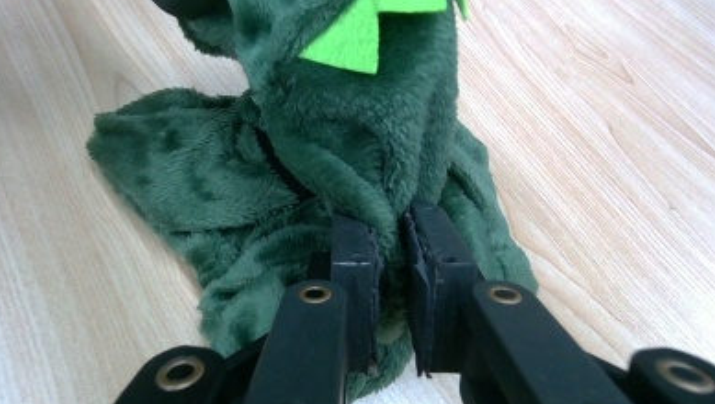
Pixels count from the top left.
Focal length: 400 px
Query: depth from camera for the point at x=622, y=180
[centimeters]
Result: about 22.7 cm
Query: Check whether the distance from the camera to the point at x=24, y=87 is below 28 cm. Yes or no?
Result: yes
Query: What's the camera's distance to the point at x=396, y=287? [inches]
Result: about 3.6 in
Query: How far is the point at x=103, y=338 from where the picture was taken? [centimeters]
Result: about 14.3 cm
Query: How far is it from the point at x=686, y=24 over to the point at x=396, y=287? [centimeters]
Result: about 37.2 cm
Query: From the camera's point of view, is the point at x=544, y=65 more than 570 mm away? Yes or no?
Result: no
